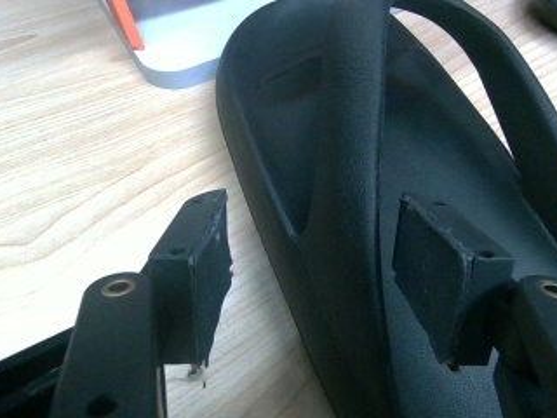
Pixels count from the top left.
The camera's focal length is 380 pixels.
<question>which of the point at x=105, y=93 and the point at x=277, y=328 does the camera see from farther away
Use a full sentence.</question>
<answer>Looking at the point at x=105, y=93 and the point at x=277, y=328, the one further back is the point at x=105, y=93.</answer>
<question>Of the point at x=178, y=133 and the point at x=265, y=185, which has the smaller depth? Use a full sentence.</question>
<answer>When the point at x=178, y=133 and the point at x=265, y=185 are compared by distance to the camera, the closer is the point at x=265, y=185.</answer>
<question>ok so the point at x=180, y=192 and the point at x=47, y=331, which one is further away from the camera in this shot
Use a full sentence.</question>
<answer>From the camera's viewpoint, the farther of the point at x=180, y=192 and the point at x=47, y=331 is the point at x=180, y=192.</answer>
